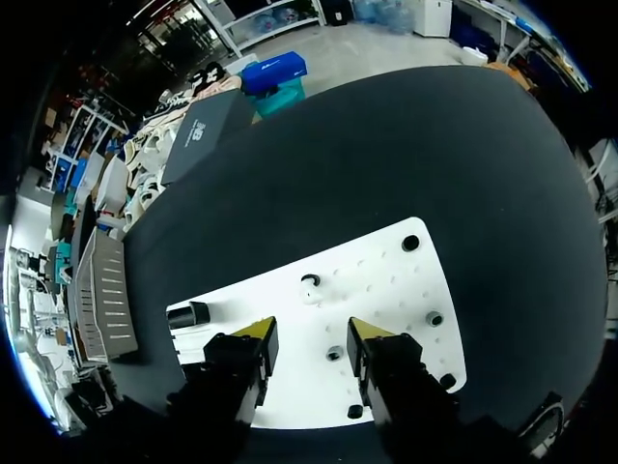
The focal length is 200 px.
### what is distance of the small white earbud at <309, 282> to the camera
Round it. Tell me briefly.
Looks like 6 inches.

### what depth is pixel <161, 126> at
Round it. Tell me briefly.
Approximately 23 inches.

### For this image, determine the depth of pixel <319, 347>. Round it. Tell me briefly.
Around 6 inches.

### What's the camera's distance to pixel <305, 110>? Round it. Tell me briefly.
The camera is 8 inches from pixel <305, 110>.

